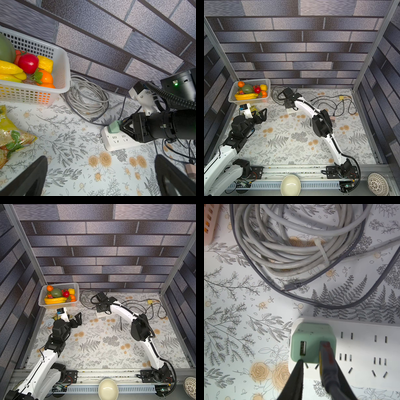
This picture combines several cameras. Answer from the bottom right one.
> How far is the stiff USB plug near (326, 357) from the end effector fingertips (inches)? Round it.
1 inch
